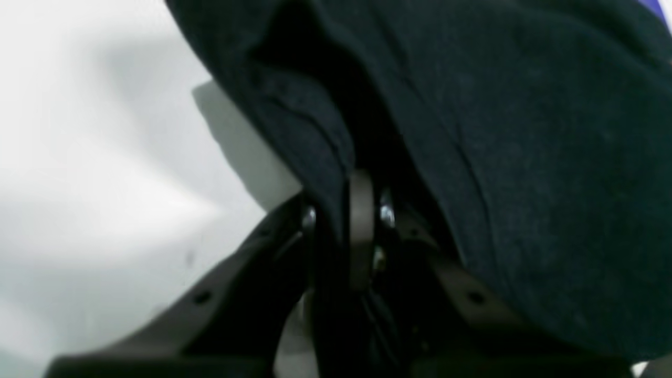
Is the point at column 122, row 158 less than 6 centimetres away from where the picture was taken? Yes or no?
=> No
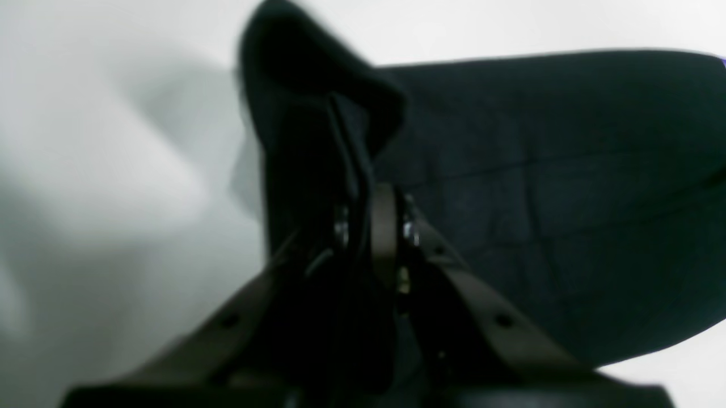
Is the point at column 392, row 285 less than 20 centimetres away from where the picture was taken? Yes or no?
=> Yes
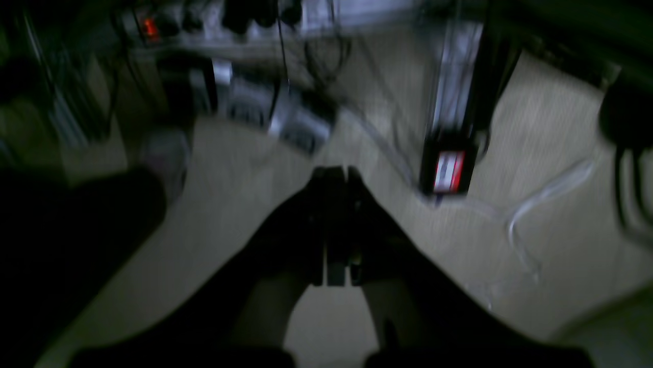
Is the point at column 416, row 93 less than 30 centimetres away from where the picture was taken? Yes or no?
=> No
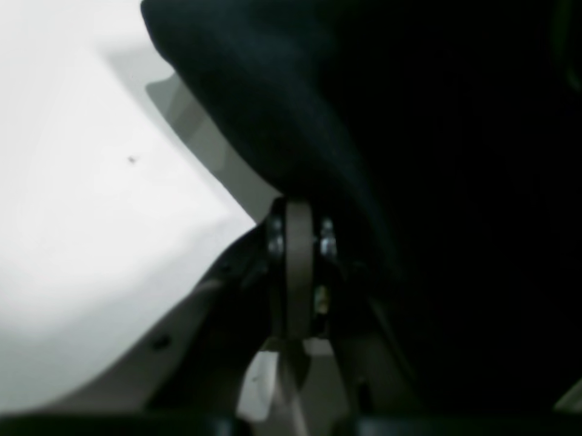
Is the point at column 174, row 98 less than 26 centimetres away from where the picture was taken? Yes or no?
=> Yes
